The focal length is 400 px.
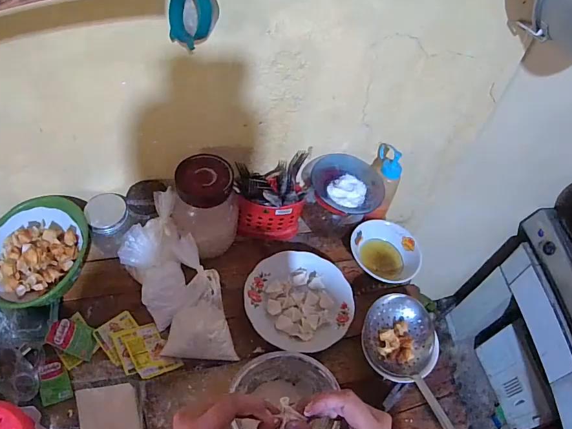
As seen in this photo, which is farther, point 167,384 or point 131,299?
point 131,299

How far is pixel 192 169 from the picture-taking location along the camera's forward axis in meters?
0.686

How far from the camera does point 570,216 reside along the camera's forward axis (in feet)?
3.904

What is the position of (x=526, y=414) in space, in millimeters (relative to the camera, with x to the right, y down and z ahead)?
(1080, 836, 1350)

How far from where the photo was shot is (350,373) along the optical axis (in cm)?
70.5

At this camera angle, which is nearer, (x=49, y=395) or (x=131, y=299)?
(x=49, y=395)

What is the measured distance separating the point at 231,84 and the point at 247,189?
20.8 centimetres

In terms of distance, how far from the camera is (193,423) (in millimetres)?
280

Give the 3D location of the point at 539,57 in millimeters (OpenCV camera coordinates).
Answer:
(552, -353, 689)

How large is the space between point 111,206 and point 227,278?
27.0 cm

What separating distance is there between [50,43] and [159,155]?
29.9cm

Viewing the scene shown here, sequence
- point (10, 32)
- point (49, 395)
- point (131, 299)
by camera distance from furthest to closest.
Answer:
1. point (131, 299)
2. point (49, 395)
3. point (10, 32)

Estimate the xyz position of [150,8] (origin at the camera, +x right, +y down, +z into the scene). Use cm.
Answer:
(-18.5, -30.0, 49.3)

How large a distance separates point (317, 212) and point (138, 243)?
1.211 ft

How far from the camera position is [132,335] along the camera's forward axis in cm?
65.9

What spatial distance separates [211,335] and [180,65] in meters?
0.448

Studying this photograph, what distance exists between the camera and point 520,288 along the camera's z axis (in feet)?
4.282

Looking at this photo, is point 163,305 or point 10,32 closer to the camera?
point 10,32

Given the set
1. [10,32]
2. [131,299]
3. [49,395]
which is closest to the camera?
[10,32]

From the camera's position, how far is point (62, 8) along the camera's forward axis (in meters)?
0.444

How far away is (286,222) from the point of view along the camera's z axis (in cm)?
84.1

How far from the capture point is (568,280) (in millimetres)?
1125

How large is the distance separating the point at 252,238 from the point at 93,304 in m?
0.375
